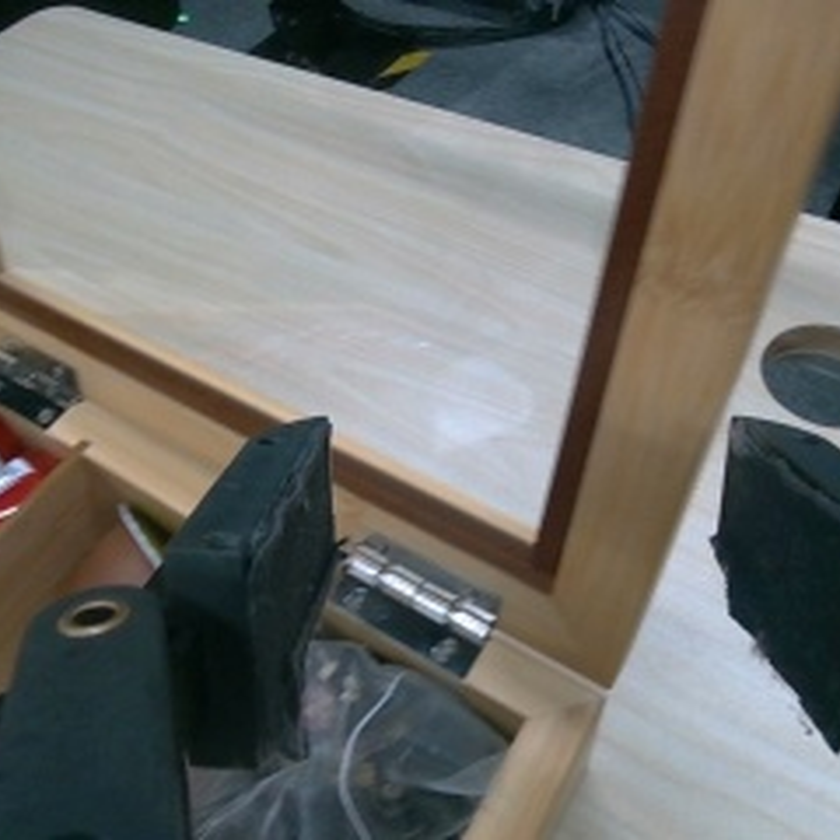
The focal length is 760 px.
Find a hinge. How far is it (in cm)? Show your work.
Position in the image: (397, 593)
Endpoints: (393, 636), (431, 565)
Span in pixels = √((431 − 393)² + (636 − 565)²) = 81 px
True span ≈ 1.8 cm
Distance from the camera = focal length × true span / span in pixels = 760 × 1.8 / 81 = 16.9 cm
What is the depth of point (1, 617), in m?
0.20
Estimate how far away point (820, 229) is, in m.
0.33
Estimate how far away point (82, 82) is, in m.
0.46
